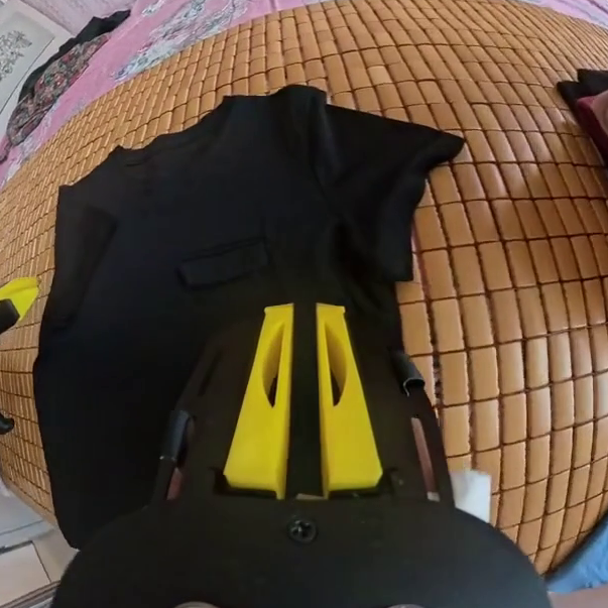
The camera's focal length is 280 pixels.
Prompt: From the camera, how far is pixel column 87, row 159?
1: 35.4cm
2: 10.6cm
3: 19.4cm
4: 5.8cm
Response: 1

Prompt: Who's closer to the camera, pixel column 141, row 215 or pixel column 232, row 438?
1: pixel column 232, row 438
2: pixel column 141, row 215
Response: 1

Prompt: please estimate depth for pixel column 464, row 459
1: 62.4cm
2: 8.9cm
3: 17.0cm
4: 32.6cm
Response: 3

